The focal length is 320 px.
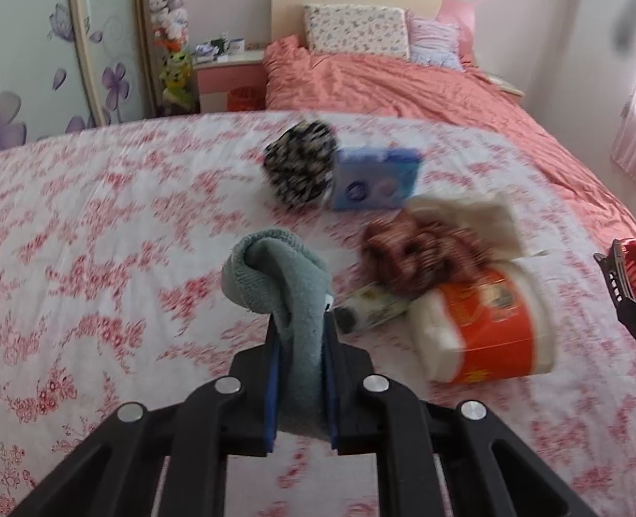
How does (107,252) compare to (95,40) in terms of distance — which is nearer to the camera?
(107,252)

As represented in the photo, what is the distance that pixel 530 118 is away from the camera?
4.510ft

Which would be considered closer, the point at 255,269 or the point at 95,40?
the point at 255,269

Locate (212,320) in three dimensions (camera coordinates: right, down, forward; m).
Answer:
(-0.065, 0.039, 0.189)

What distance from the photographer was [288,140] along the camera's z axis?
234 millimetres

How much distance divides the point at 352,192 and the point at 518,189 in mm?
235

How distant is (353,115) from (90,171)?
349 millimetres

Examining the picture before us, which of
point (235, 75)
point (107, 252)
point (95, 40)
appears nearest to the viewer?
point (107, 252)

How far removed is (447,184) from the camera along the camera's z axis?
313 mm

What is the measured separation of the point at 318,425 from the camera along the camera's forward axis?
0.095 m

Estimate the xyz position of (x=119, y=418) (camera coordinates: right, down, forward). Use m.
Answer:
(-0.046, 0.038, 0.057)

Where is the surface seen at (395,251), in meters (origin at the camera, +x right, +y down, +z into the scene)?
(0.042, -0.004, 0.168)

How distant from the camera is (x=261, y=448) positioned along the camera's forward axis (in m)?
0.063

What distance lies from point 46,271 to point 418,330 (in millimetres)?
287

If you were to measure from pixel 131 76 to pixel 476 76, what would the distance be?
2253 mm

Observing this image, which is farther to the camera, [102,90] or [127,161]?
[102,90]

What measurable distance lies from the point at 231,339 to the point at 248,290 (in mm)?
84

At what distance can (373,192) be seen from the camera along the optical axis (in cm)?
25.4

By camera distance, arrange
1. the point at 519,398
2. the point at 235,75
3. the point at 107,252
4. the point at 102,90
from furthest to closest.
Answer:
the point at 235,75, the point at 102,90, the point at 107,252, the point at 519,398

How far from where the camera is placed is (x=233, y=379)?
7.7 centimetres

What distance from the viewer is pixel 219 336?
0.182 meters

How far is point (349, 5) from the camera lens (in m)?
1.499

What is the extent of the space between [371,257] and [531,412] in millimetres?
153
